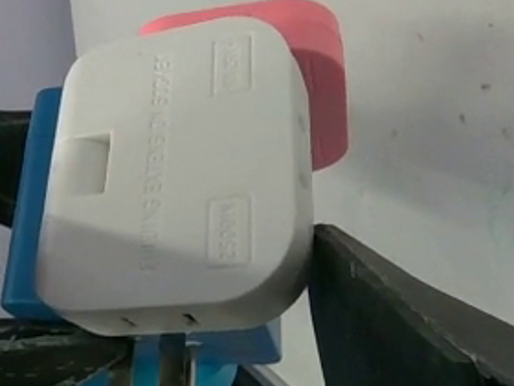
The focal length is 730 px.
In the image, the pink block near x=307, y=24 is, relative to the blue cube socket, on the right.
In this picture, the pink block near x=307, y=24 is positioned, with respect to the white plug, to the right.
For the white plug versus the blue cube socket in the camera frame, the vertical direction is up.
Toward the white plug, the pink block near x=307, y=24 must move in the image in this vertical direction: down.
